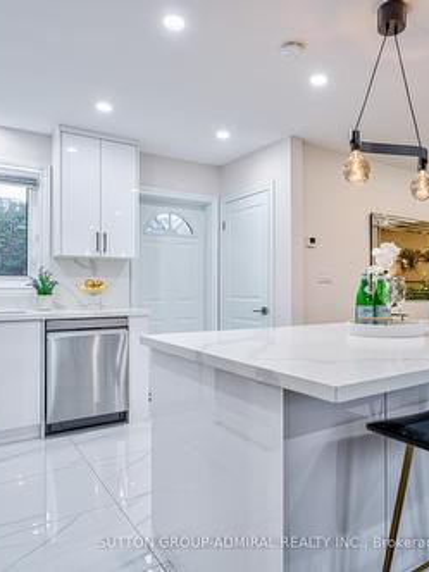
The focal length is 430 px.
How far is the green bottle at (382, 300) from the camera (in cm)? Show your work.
Endpoints: (381, 275), (381, 319)
Real span ≈ 19.9 cm
Span in pixels = 319 − 275 = 44 px
Distance from the camera = focal length × real span / span in pixels = 430 × 19.9 / 44 = 194.5 cm
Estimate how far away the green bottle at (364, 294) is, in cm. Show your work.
Endpoints: (367, 273), (364, 322)
Real span ≈ 22.6 cm
Span in pixels = √((367 − 364)² + (322 − 273)²) = 49 px
Distance from the camera = focal length × real span / span in pixels = 430 × 22.6 / 49 = 198.3 cm
